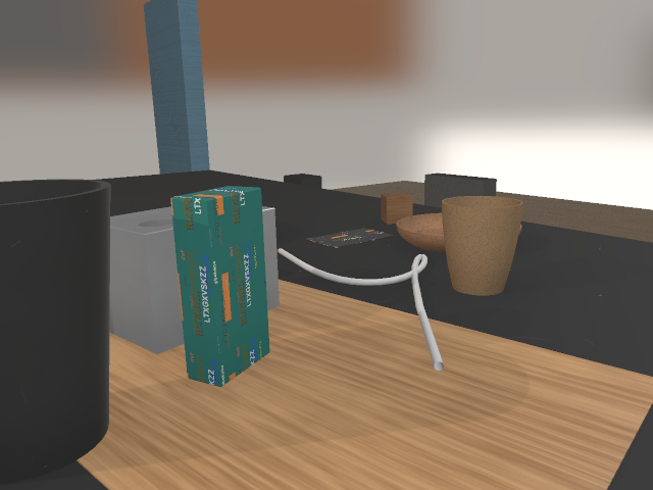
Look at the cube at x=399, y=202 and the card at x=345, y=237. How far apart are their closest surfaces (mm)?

Roughly 40 millimetres.

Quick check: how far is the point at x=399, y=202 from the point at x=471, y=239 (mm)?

Roughly 285 millimetres.

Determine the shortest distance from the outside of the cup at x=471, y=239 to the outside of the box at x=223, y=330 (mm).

Roughly 161 millimetres.

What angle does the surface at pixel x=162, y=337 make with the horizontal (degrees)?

Roughly 90 deg.

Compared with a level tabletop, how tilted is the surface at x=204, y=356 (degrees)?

Roughly 90 deg.

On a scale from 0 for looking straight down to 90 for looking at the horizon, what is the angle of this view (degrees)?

Roughly 76 deg.

